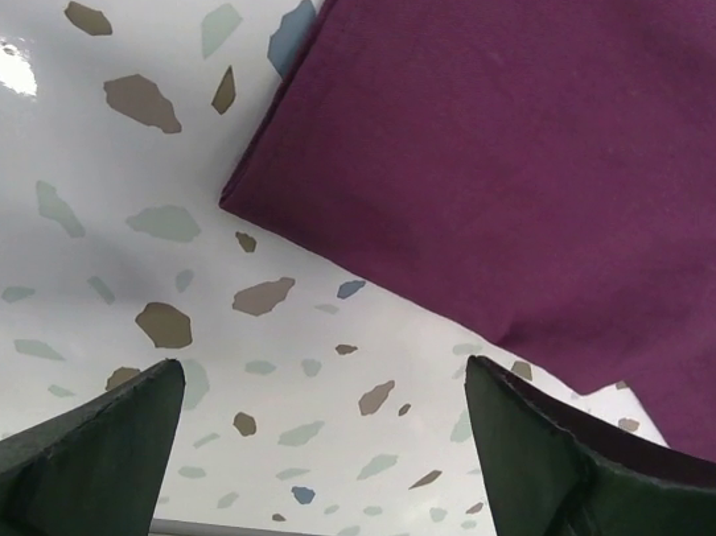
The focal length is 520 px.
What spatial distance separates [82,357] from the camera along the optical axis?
169 millimetres

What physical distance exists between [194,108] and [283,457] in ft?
0.49

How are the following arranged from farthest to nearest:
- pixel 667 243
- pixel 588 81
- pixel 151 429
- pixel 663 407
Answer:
pixel 663 407
pixel 667 243
pixel 588 81
pixel 151 429

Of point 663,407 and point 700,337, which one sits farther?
point 663,407

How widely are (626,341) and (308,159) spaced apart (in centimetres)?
18.4

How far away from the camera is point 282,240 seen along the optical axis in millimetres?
171

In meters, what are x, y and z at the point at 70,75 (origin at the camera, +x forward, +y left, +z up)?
(0.130, 0.073, 0.049)

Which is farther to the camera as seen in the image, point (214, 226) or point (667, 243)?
point (667, 243)

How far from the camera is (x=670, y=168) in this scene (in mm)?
204

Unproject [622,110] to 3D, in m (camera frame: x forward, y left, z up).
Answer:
(0.184, -0.094, 0.056)

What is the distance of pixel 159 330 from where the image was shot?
0.17m

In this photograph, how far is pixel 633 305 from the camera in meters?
0.24

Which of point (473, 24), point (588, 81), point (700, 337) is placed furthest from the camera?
point (700, 337)

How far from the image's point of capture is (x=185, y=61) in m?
0.14

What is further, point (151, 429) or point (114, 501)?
point (151, 429)

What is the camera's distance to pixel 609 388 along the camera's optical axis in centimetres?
26.9

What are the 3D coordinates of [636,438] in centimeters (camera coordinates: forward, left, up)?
(8.8, -4.8, -3.0)

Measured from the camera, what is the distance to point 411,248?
7.32 inches

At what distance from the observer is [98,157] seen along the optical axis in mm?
141

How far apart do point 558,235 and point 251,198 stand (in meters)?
0.12

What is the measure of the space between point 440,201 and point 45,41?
0.403 ft

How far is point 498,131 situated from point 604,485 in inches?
5.04

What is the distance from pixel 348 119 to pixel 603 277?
138 mm
